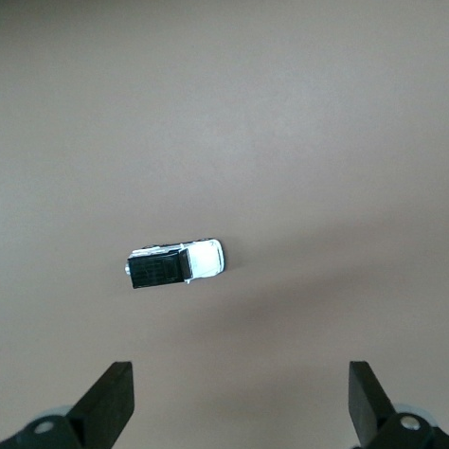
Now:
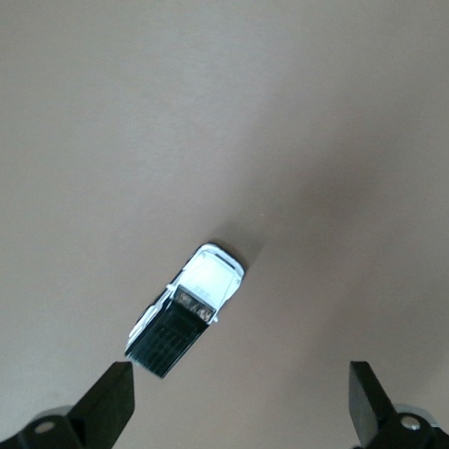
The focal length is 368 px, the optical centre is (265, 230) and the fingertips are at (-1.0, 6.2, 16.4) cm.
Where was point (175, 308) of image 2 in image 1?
[175, 258]
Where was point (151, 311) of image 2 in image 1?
[158, 248]
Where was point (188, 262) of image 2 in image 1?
[200, 241]
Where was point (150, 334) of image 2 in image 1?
[149, 260]
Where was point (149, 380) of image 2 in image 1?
[126, 284]
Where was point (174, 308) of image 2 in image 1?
[175, 257]
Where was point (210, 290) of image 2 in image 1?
[199, 264]
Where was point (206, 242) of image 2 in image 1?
[217, 239]
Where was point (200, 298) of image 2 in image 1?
[190, 264]
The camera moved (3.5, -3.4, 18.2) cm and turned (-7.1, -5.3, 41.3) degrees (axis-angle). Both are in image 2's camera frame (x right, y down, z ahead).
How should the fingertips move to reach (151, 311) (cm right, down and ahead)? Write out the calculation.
Same point in image 1: (158, 248)
Lens distortion: small
With the camera's turn undone = (158, 248) rotated by (7.1, 5.3, -41.3) degrees = (214, 259)
Parallax in x = 214 − 151 = 63 px
Pixels from centre = 214 − 265 = -51 px
Depth = (focal length × move right − pixels from centre × move ahead) ÷ parallax = (368 × 3.5 − (-51) × 18.2) ÷ 63 = (1288 − (-928.2)) ÷ 63 = 2216.2 ÷ 63 = 35.2 cm
Right of the camera = (x − centre x) × depth ÷ focal length = (151 − 265) × 35.2 ÷ 368 = -10.9 cm
Down from the camera = (y − centre y) × depth ÷ focal length = (311 − 230) × 35.2 ÷ 368 = 7.7 cm
From the fingertips = (right, down, depth) − fingertips = (-10.9, 7.7, 35.2) − (-1.0, 6.2, 16.4) = (-9.9, 1.5, 18.8) cm
Between the fingers? no
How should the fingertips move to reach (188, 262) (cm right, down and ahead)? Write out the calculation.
Same point in image 1: (200, 241)
Lens distortion: small
With the camera's turn undone = (200, 241) rotated by (7.1, 5.3, -41.3) degrees = (239, 227)
Parallax in x = 239 − 188 = 51 px
Pixels from centre = 239 − 265 = -26 px
Depth = (focal length × move right − pixels from centre × move ahead) ÷ parallax = (368 × 3.5 − (-26) × 18.2) ÷ 51 = (1288 − (-473.2)) ÷ 51 = 1761.2 ÷ 51 = 34.5 cm
Right of the camera = (x − centre x) × depth ÷ focal length = (188 − 265) × 34.5 ÷ 368 = -7.2 cm
Down from the camera = (y − centre y) × depth ÷ focal length = (262 − 230) × 34.5 ÷ 368 = 3.0 cm
From the fingertips = (right, down, depth) − fingertips = (-7.2, 3.0, 34.5) − (-1.0, 6.2, 16.4) = (-6.2, -3.2, 18.1) cm
Between the fingers? no
